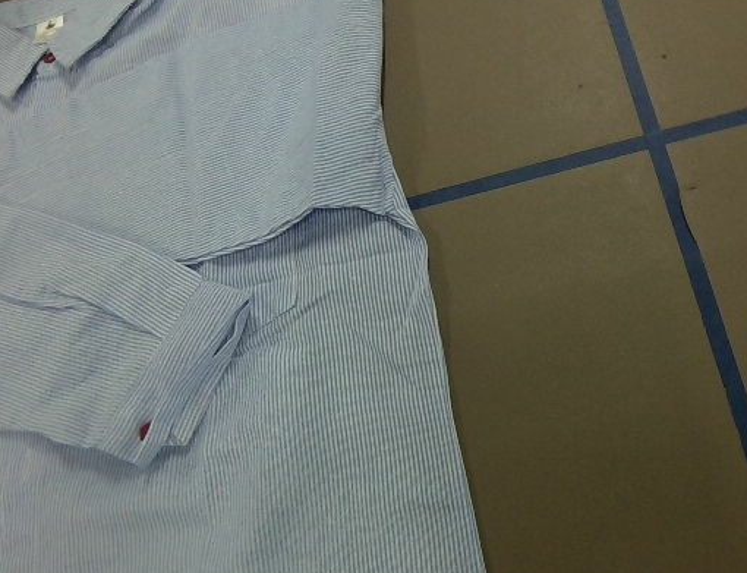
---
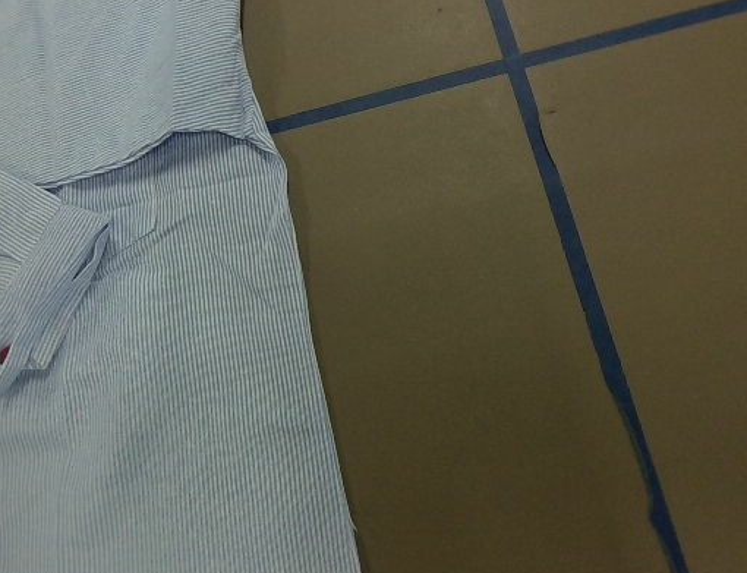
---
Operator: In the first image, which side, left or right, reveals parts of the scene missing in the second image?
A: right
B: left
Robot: B
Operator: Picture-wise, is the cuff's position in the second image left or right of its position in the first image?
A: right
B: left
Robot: B
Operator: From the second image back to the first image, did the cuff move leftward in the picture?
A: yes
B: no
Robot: B
